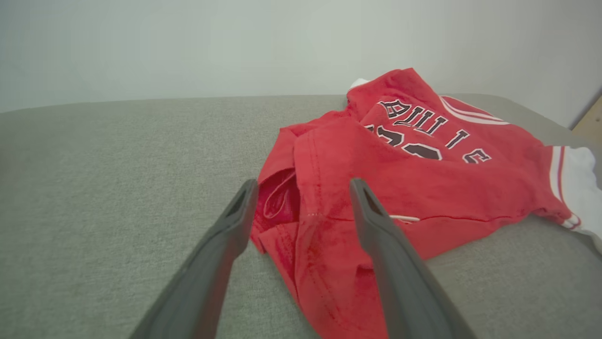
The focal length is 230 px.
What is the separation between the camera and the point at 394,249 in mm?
73

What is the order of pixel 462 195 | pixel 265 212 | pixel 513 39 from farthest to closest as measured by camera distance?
pixel 513 39 → pixel 462 195 → pixel 265 212

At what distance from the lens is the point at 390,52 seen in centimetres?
56.2

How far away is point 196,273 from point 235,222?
0.02 metres

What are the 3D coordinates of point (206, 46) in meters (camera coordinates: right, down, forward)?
(-0.196, -0.276, 0.463)

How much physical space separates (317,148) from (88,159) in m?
0.23

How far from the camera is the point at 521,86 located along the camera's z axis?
720 mm

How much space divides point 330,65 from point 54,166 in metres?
0.53

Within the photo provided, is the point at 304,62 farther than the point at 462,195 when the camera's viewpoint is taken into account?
Yes

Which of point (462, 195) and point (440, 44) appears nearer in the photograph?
point (462, 195)

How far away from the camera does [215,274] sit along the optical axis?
6.6 centimetres

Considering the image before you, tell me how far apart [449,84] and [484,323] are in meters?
0.71

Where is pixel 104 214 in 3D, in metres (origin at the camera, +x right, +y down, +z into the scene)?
(-0.154, 0.027, 0.173)

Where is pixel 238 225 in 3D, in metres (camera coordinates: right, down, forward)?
(-0.023, 0.017, 0.083)

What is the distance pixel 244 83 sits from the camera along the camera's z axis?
1.735 ft

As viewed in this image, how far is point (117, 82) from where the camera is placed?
0.46 metres

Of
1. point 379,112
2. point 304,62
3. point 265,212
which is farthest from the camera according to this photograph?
point 304,62

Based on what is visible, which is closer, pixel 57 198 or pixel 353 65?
pixel 57 198

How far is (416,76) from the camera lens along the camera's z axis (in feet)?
1.09

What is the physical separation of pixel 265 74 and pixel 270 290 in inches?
19.61

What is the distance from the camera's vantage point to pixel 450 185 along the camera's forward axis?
0.20m

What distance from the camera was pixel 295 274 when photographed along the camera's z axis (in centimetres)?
13.9

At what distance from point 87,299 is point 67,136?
0.704ft
